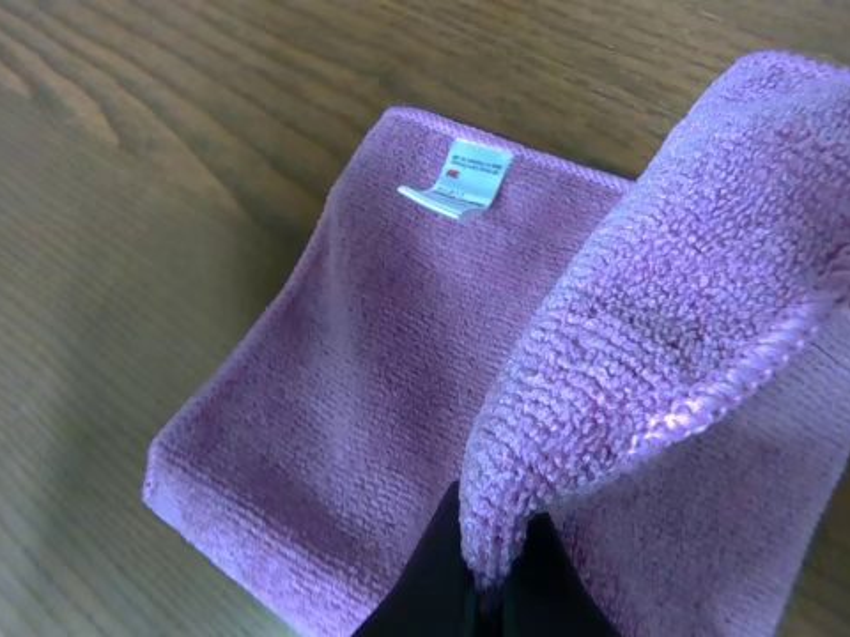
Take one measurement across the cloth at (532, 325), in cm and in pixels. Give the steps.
Actual span ≈ 16.3 cm
Edge pixels: (323, 219), (836, 479)
Span in the image = √((836 − 323)² + (479 − 219)²) = 575 px
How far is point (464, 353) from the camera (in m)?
0.166
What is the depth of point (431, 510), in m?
0.151
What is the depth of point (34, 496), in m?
0.197
